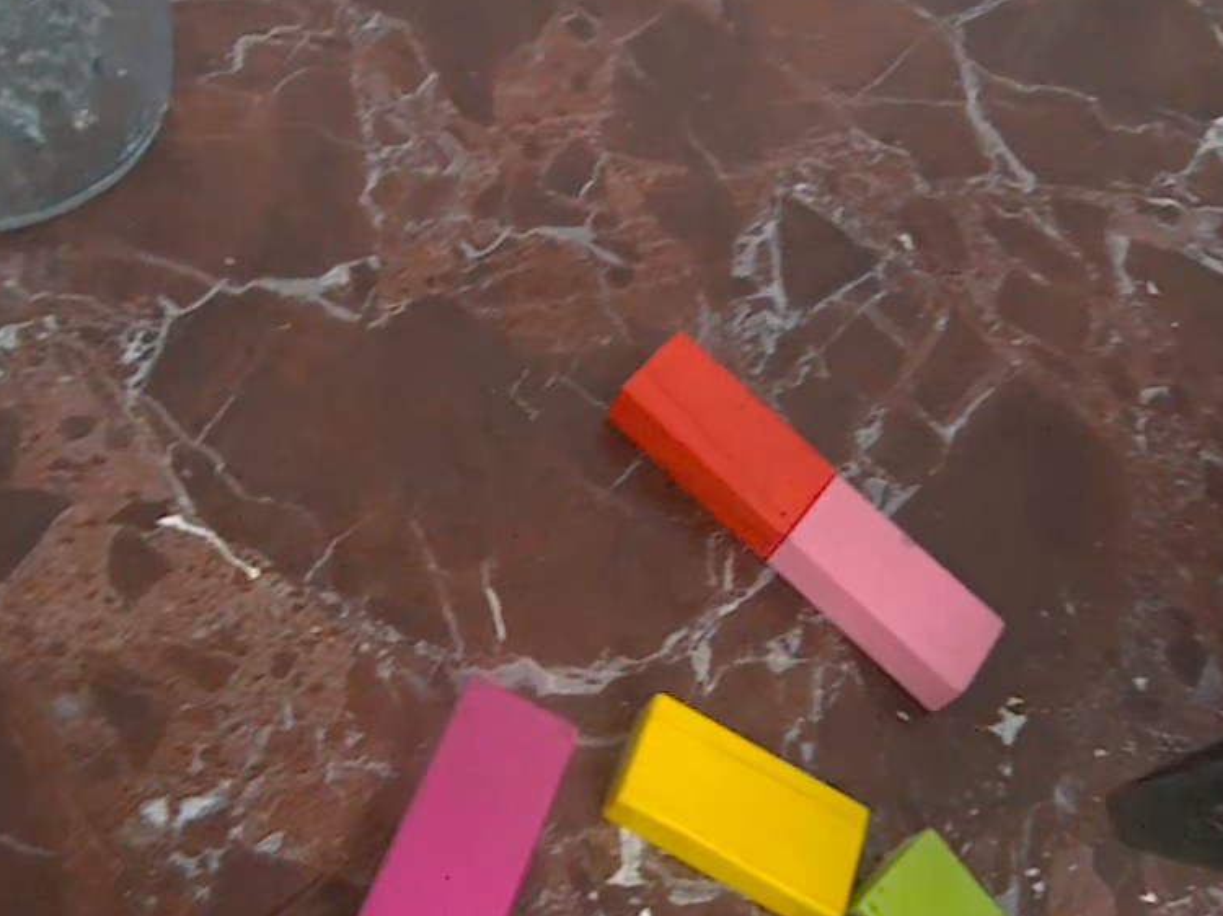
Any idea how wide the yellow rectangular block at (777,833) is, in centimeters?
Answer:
Approximately 3.2 cm.
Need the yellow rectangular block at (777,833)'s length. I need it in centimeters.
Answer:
It's 6.1 cm long.
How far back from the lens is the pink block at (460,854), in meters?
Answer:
The depth is 0.239 m.
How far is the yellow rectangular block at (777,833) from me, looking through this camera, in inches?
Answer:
About 10.3 in.
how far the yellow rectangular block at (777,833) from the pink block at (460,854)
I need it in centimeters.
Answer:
About 7.7 cm apart.
